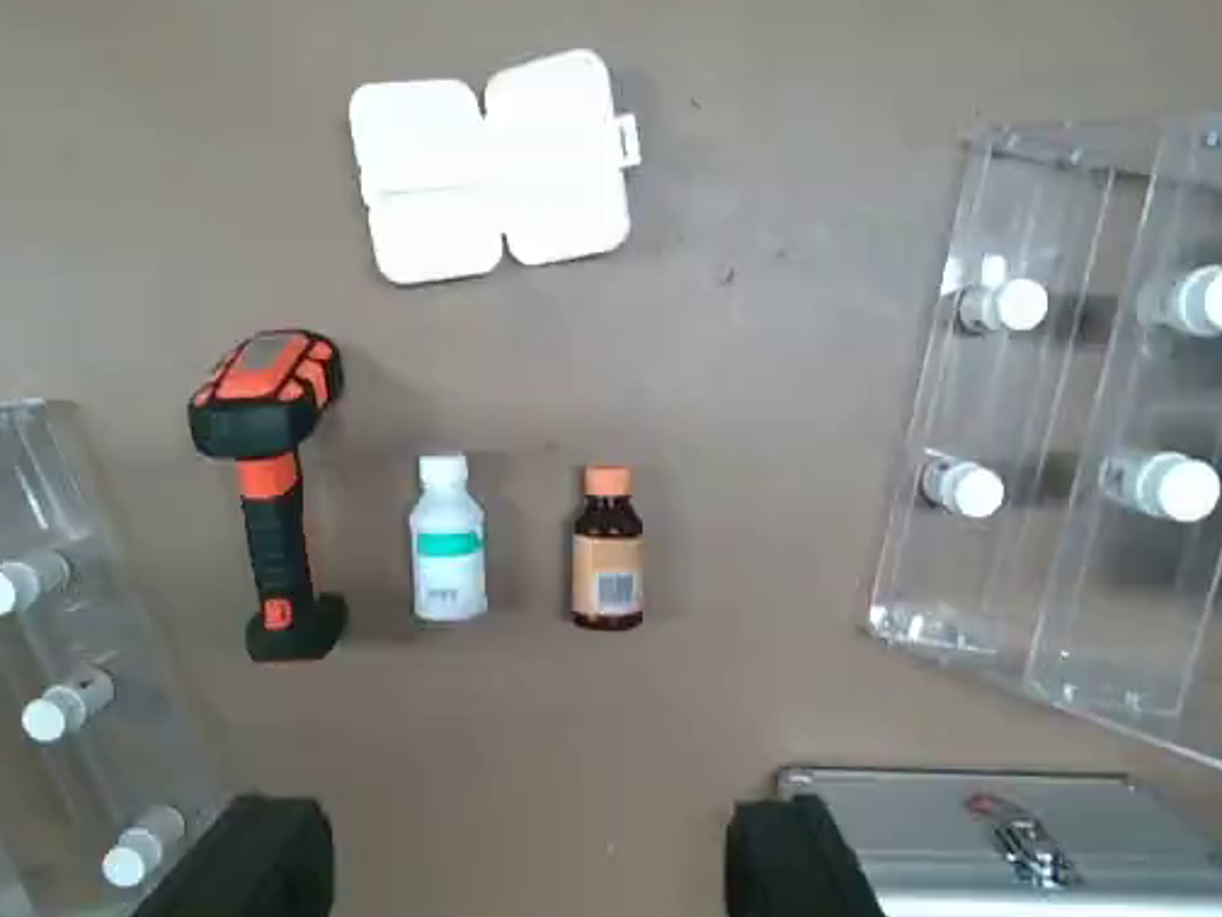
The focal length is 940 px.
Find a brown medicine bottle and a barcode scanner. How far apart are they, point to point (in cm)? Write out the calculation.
Brown medicine bottle: at (609, 554), depth ≈ 56.0 cm
Barcode scanner: at (270, 503), depth ≈ 52.0 cm
Difference in the image plane ≈ 19.1 cm
Depth difference = 56.0 - 52.0 = 4.0 cm
Distance = √(difference in the image plane² + depth difference²) = √(19.1² + 4.0²) = 19.5 cm
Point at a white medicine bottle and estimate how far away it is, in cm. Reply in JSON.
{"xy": [447, 542], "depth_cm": 56.0}
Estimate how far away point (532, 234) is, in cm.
54.7
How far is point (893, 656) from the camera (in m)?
0.61
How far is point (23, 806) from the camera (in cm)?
64.5
